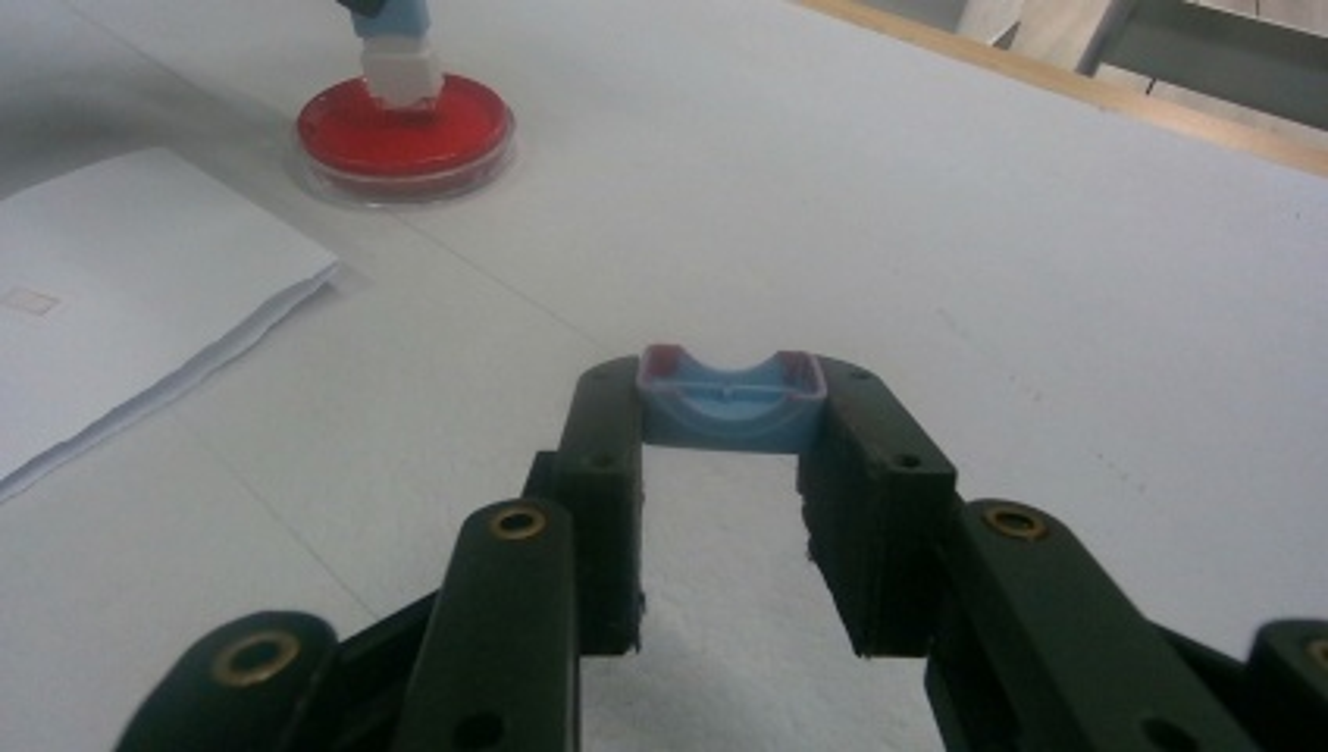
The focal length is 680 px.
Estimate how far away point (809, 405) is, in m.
0.083
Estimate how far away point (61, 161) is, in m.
0.244
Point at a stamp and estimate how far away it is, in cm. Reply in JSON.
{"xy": [396, 64], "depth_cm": 23.4}
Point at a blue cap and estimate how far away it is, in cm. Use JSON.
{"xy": [728, 396], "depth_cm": 8.4}
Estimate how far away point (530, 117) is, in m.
0.291
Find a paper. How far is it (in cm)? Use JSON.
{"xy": [139, 283], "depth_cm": 19.3}
